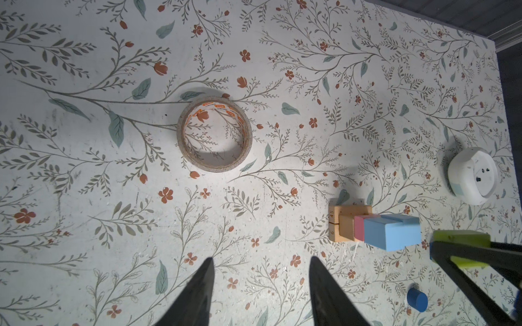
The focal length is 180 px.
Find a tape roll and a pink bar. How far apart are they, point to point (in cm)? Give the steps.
Tape roll: pixel (214, 129), depth: about 24.9 cm
Pink bar: pixel (359, 219), depth: about 24.4 cm
Offset across the image: about 22.4 cm
Depth offset = 24.9 - 24.4 = 0.5 cm
Distance = sqrt(offset across the image^2 + depth offset^2) = sqrt(22.4^2 + 0.5^2) = 22.4 cm
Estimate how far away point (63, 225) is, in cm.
19.3
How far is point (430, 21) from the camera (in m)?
0.423
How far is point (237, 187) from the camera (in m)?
0.252
